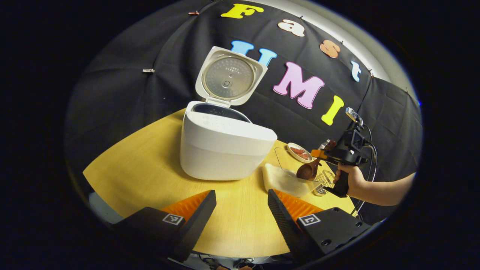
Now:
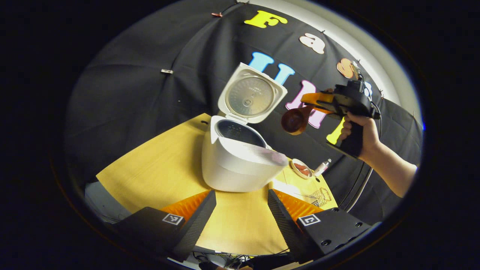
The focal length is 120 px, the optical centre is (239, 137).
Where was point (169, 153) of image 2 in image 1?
[149, 145]
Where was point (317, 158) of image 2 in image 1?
[314, 140]
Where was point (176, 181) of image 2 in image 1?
[154, 172]
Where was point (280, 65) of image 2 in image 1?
[261, 50]
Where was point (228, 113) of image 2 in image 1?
[208, 98]
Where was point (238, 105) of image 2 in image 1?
[217, 87]
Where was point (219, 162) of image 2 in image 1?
[190, 141]
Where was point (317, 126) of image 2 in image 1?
[309, 106]
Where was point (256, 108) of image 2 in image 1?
[237, 89]
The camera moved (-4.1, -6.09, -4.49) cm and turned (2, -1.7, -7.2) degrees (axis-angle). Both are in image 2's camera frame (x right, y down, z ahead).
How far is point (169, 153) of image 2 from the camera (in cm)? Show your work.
In image 1: (149, 145)
Lens distortion: too large to triangulate
Depth by eye ≈ 36.7 cm
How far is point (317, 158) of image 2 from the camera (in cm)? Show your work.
In image 1: (314, 140)
Lens distortion: too large to triangulate
Depth by eye ≈ 94.4 cm
